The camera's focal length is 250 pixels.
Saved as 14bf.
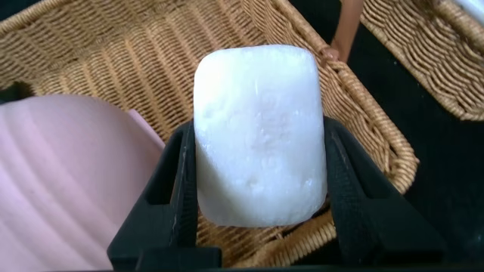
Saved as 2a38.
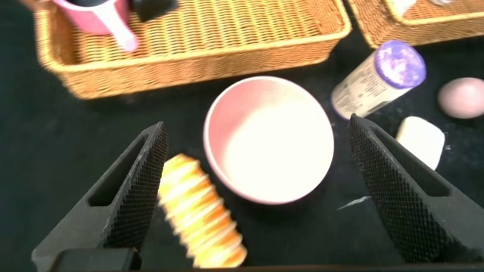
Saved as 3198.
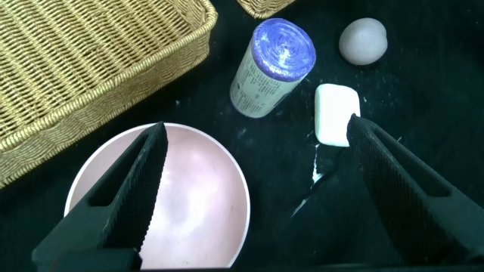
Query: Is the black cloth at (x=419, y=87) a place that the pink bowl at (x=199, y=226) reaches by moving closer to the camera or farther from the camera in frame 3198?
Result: farther
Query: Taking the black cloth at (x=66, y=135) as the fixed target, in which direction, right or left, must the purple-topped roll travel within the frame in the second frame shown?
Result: left
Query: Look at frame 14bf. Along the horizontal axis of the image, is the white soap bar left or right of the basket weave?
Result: right
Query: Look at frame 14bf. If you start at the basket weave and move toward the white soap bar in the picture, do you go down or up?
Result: down
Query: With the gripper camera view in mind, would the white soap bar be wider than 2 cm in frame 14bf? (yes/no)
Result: yes
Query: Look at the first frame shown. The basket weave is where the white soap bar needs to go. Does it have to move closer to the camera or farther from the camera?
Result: farther
